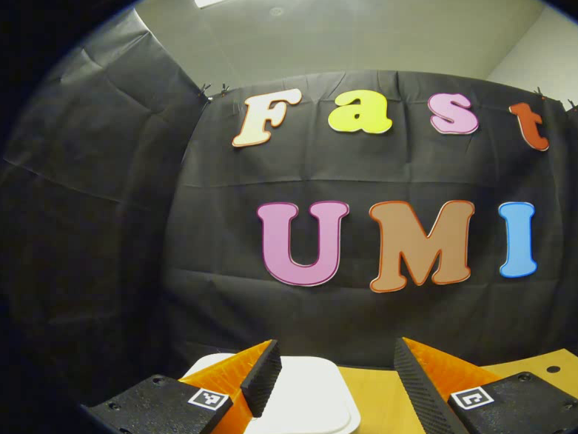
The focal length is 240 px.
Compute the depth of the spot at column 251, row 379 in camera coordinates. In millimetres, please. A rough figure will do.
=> 91 mm
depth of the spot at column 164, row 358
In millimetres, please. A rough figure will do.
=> 703 mm
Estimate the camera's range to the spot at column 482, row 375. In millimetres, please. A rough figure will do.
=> 57 mm
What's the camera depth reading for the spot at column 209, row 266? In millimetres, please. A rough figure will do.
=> 825 mm
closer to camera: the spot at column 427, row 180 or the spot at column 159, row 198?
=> the spot at column 427, row 180
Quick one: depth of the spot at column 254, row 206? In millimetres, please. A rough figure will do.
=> 803 mm
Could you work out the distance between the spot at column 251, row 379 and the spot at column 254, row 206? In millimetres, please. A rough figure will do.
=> 731 mm
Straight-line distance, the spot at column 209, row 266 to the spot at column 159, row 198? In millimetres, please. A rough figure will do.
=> 349 mm
